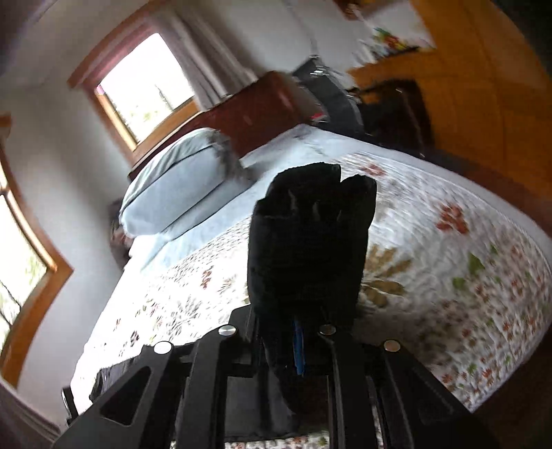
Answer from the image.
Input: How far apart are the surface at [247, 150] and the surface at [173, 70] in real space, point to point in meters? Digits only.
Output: 1.29
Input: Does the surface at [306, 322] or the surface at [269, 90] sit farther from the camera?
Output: surface at [269, 90]
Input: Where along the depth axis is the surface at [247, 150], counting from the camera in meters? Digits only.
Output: 1.86
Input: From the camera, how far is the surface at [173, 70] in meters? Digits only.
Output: 1.53
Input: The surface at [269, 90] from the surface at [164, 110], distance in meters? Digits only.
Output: 1.14
